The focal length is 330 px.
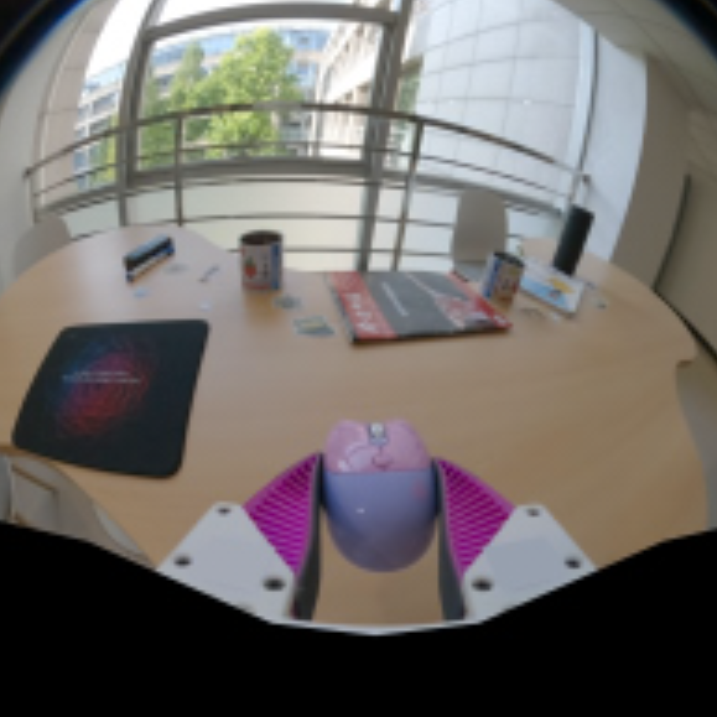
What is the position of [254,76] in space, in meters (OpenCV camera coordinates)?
(-0.571, -1.437, 1.112)

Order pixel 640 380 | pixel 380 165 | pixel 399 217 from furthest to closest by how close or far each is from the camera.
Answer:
pixel 399 217 → pixel 380 165 → pixel 640 380

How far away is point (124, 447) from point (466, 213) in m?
1.590

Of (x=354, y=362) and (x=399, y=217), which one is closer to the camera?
(x=354, y=362)

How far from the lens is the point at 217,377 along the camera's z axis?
35.4cm

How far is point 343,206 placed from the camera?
1.733 meters

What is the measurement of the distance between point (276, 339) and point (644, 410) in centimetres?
59.9

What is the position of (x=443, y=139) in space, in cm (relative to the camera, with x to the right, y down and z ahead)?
(47.8, -125.4, 150.9)

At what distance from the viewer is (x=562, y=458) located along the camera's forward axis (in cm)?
30.8

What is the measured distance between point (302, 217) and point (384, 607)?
5.966 feet

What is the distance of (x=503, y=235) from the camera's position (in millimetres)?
1546

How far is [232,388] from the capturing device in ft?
1.127

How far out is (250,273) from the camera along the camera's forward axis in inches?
18.87

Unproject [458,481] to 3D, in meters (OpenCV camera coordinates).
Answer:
(0.040, 0.051, 0.122)

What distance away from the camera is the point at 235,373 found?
36.2 centimetres

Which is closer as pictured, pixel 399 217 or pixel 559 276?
pixel 559 276

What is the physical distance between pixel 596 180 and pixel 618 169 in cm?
23.5

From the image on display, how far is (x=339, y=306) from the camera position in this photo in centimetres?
48.8

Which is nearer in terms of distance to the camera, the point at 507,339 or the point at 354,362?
the point at 354,362

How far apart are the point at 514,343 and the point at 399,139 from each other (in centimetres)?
157.0

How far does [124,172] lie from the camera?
1251 mm

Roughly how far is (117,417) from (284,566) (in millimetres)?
319

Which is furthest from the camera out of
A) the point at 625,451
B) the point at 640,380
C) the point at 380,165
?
the point at 380,165
